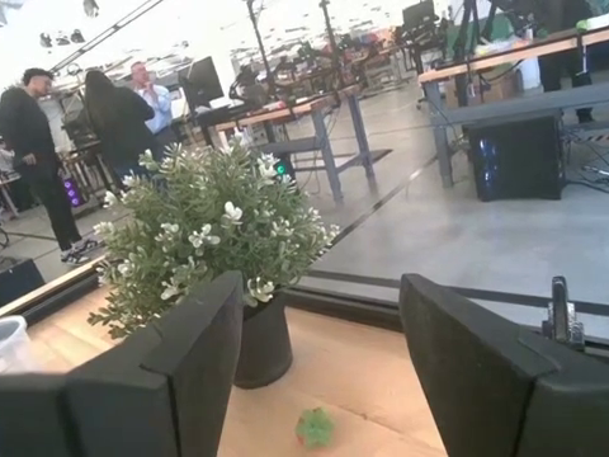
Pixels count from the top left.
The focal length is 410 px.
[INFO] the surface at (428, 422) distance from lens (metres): 0.296
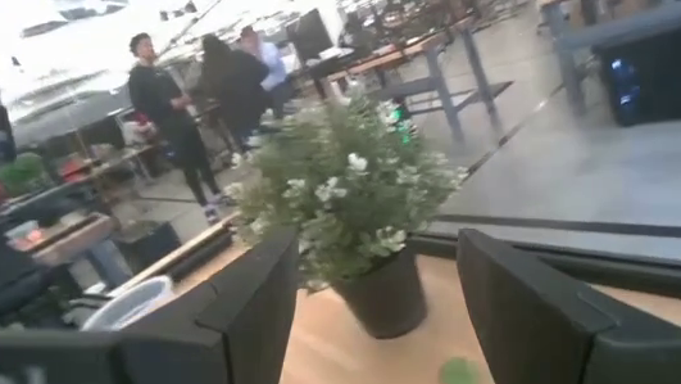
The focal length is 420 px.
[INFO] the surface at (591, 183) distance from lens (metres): 2.025
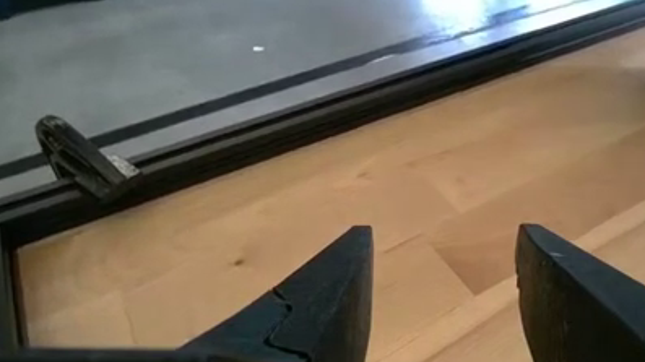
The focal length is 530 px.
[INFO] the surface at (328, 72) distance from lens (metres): 1.942
